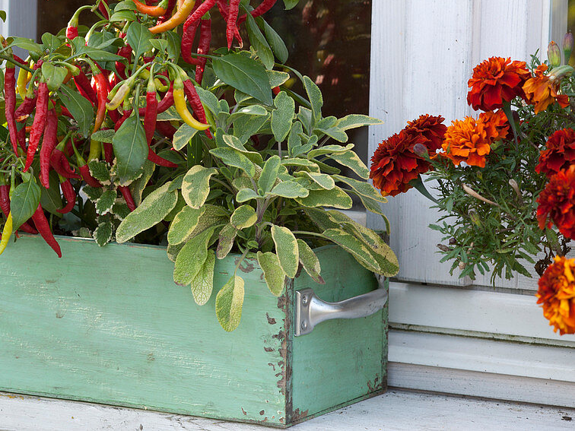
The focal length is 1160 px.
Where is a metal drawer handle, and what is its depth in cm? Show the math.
Location: (335, 308)
Edges: (297, 315), (388, 296)
Size in pixels = sqrt((388 - 297)^2 + (315 - 296)^2) = 93 px
True size: about 8.6 cm
Depth = focal length * true size / size in pixels = 1160 * 8.6 / 93 = 107.3 cm
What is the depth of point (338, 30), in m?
1.301
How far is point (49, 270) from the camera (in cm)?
113.7
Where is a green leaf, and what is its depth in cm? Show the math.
Location: (129, 149)
Edges: (126, 184), (132, 116)
Size in pixels = sqrt((132 - 126)^2 + (184 - 116)^2) = 68 px
True size: about 6.0 cm
Depth = focal length * true size / size in pixels = 1160 * 6.0 / 68 = 102.4 cm
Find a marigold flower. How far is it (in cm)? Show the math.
Location: (397, 164)
Edges: (382, 193), (412, 134)
Size in pixels = sqrt((412 - 382)^2 + (193 - 134)^2) = 66 px
True size: about 6.2 cm
Depth = focal length * true size / size in pixels = 1160 * 6.2 / 66 = 109.0 cm
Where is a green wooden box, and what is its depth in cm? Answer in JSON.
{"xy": [140, 329], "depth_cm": 110.0}
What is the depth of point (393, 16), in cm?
125.8
